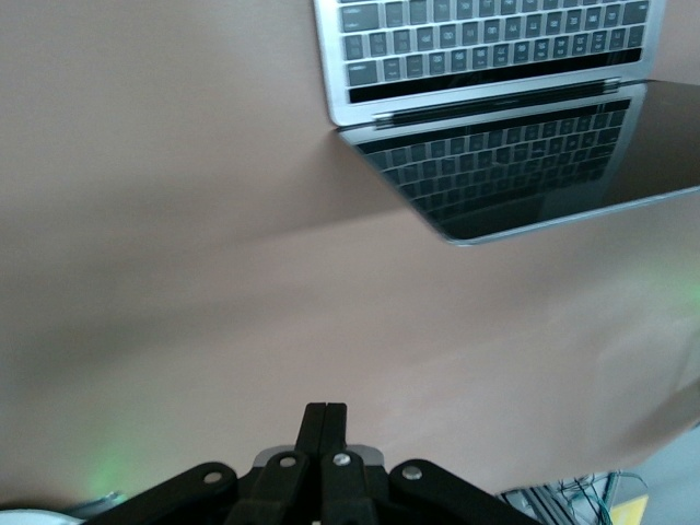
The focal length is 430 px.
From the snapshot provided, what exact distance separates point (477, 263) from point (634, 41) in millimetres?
237

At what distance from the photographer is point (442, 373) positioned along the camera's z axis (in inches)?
19.19

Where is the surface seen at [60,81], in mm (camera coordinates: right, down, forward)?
(-189, -120, 272)

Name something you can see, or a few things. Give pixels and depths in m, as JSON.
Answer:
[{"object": "laptop", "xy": [492, 50], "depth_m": 0.338}]

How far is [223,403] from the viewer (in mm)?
419

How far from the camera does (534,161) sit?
27.3 centimetres

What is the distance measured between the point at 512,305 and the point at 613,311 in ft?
0.522

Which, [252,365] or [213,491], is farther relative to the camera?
[252,365]

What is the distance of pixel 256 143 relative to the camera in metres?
0.322

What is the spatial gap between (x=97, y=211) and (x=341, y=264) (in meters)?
0.198

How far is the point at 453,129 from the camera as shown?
1.064 ft

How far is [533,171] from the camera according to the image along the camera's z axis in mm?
261

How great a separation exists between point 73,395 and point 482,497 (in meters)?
0.391

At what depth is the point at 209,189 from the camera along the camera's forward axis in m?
0.326

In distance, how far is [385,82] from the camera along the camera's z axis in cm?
32.6

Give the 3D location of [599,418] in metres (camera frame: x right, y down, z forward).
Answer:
(0.370, 0.227, 0.630)

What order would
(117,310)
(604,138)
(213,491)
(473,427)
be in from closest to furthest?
(213,491)
(604,138)
(117,310)
(473,427)

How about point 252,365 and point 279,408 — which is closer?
point 252,365
